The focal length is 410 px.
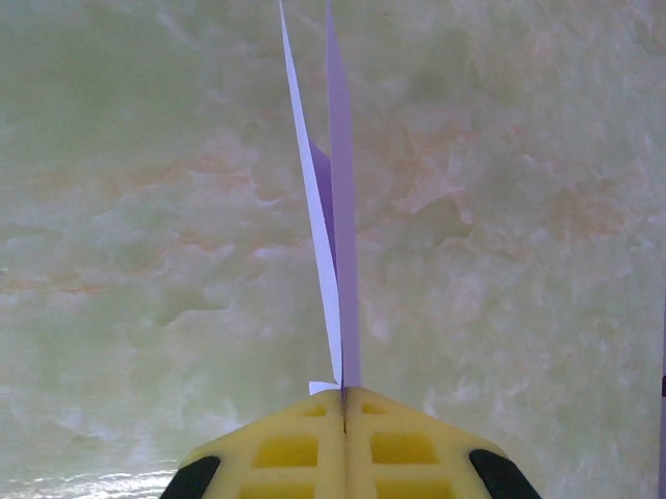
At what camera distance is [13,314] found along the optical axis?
14.5 centimetres

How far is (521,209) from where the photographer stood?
28.4 centimetres

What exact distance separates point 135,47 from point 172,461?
175 mm

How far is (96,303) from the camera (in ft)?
0.519

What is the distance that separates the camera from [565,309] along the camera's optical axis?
0.306m

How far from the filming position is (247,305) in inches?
7.38

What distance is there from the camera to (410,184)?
23.6cm

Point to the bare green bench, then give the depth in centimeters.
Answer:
(125, 208), 16.4 centimeters

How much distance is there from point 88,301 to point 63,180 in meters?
0.048

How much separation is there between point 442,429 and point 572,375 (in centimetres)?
29.6

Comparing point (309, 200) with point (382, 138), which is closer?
point (309, 200)

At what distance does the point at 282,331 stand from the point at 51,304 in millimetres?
95

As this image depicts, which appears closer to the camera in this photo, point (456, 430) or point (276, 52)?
point (456, 430)

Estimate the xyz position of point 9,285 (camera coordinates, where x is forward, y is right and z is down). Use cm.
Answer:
(14.5, -11.8, 1.3)

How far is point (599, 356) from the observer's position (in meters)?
0.327

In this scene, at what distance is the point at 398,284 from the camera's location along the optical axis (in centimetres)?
23.0

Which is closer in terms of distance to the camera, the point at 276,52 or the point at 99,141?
the point at 99,141

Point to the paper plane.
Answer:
(335, 208)

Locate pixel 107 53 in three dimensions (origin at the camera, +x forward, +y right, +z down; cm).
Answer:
(16.2, -9.2, -8.0)
